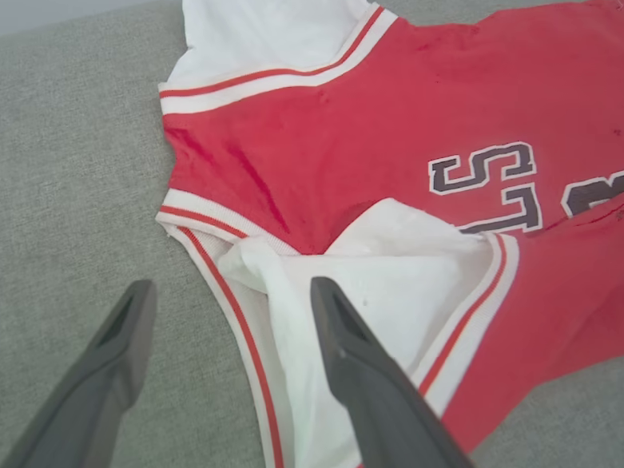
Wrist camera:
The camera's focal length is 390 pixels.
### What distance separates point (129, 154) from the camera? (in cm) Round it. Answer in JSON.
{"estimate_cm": 21}

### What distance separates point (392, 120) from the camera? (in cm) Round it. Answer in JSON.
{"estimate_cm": 25}

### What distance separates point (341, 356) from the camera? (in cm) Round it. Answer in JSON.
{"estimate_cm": 8}

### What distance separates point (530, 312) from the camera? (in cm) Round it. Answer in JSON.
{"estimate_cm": 20}

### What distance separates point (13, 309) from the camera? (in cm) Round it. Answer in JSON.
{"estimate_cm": 17}

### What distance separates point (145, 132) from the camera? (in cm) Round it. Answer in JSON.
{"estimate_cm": 22}

